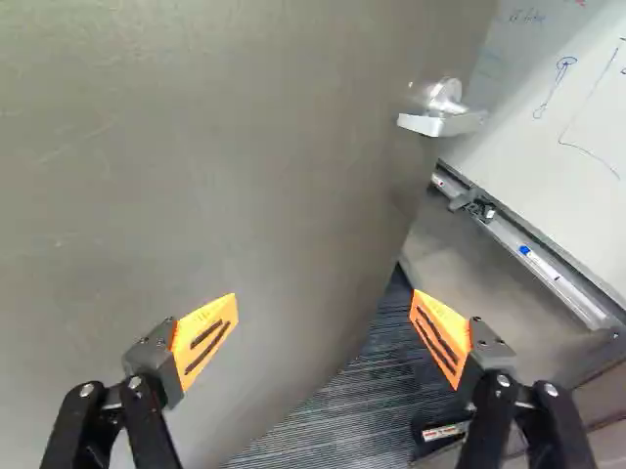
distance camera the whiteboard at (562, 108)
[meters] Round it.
0.56m
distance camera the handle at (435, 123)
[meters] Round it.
0.30m
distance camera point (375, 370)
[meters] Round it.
1.01m
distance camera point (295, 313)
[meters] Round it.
0.48m
